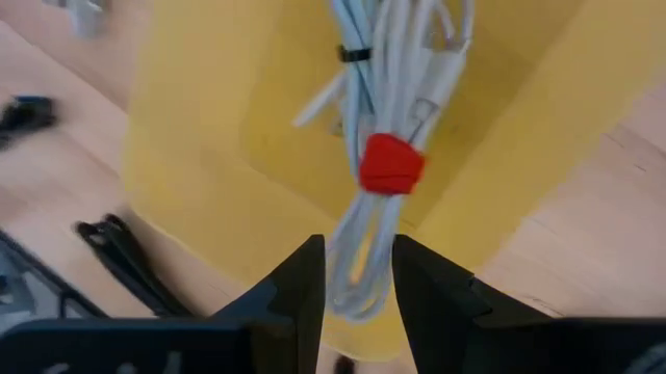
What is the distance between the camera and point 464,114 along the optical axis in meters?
0.139

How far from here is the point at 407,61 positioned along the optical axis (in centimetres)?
10.3

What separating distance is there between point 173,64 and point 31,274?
0.265 m

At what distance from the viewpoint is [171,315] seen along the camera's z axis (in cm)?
24.3

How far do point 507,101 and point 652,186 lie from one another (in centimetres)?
6.2

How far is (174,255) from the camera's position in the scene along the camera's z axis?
23.2cm

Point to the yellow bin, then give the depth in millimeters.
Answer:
(198, 156), 195 millimeters

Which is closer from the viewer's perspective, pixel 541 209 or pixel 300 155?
pixel 541 209

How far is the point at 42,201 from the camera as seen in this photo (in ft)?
0.876

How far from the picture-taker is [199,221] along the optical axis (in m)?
0.212

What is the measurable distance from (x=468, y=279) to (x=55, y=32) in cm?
26.1

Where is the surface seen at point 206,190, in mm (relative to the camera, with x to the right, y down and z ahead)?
(-74, 1, 201)

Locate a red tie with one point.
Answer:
(390, 164)

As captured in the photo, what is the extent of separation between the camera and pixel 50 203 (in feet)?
0.865

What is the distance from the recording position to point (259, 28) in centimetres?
15.6

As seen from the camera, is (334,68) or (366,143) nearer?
(366,143)

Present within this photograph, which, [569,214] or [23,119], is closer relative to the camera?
[569,214]

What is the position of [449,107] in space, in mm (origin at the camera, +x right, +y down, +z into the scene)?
(50, -34, 140)

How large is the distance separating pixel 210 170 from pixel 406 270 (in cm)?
14.2
